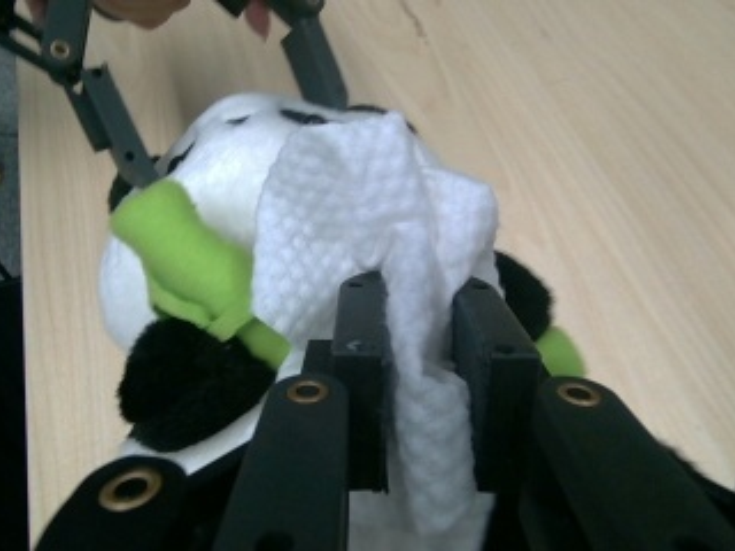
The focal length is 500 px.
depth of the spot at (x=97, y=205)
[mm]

About 268 millimeters from the camera.

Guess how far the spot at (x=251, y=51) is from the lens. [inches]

The camera is 12.9 inches from the spot at (x=251, y=51).

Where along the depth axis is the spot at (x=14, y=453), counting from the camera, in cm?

The camera is 30.1 centimeters from the spot at (x=14, y=453).

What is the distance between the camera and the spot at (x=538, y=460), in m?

About 0.065 meters.

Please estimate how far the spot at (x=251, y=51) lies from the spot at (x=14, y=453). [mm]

Around 294 millimeters, point to point.

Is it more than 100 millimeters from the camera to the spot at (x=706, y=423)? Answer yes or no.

Yes.

